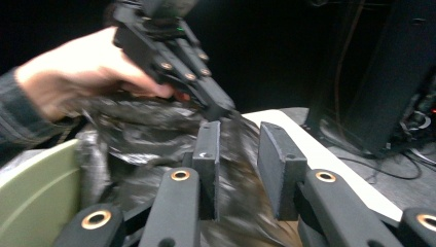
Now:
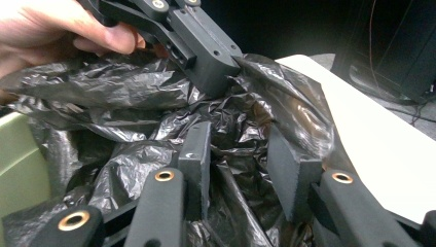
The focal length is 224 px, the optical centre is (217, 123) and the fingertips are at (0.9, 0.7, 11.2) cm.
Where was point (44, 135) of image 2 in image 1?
[85, 159]
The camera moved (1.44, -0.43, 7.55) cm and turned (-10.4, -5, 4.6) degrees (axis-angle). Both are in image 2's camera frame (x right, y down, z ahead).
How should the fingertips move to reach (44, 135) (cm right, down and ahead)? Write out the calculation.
Same point in image 1: (85, 159)
Lens distortion: small
Without the rotation = (85, 159) rotated by (10.4, 5, -4.6) degrees = (113, 126)
Shift in x = 113 - 44 = 69 px
Pixels from centre = 113 - 217 = -104 px
Depth = (focal length * move right - pixels from centre * move ahead) / shift = (224 * 1.44 - (-104) * 7.55) / 69 = (322.56 - (-785.2)) / 69 = 1107.76 / 69 = 16.1 cm
Right of the camera ~ -12.6 cm
Down from the camera ~ 0.9 cm
Offset = (right, down, depth) - fingertips = (-12.6, 0.9, 16.1) - (0.9, 0.7, 11.2) = (-13.5, 0.2, 4.9) cm
Between the fingers? no
